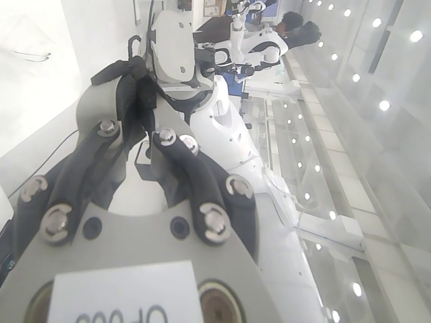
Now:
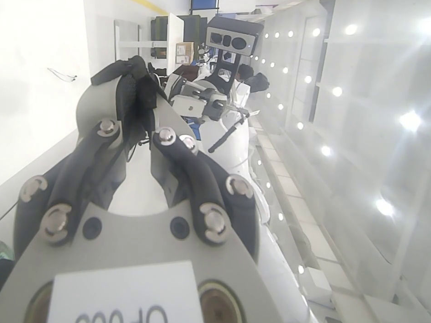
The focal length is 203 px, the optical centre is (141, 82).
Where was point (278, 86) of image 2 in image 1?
[334, 33]
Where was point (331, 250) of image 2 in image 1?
[370, 202]
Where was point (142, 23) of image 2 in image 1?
out of view
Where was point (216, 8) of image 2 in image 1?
out of view
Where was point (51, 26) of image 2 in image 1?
out of view
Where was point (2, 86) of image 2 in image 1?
out of view
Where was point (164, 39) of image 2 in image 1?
out of view
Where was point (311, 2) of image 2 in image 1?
out of view
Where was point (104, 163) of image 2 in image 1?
on the gripper
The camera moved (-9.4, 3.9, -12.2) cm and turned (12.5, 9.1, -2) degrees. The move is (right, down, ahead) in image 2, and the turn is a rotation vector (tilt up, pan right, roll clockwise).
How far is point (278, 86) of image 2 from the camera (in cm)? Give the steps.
Match in image 1: (334, 33)
Lens distortion: small
With the camera's turn undone = (334, 33) rotated by (-12.5, -9.1, 2) degrees = (278, 87)
Disparity in y = 87 - 86 = 1 px, too small to triangulate
Depth ≈ 630.3 cm
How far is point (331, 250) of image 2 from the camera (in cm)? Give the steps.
Match in image 1: (370, 202)
Lens distortion: small
With the camera's turn undone = (370, 202) rotated by (-12.5, -9.1, 2) degrees = (331, 253)
Disparity in y = 253 - 250 = 3 px, too small to triangulate
Depth ≈ 414.8 cm
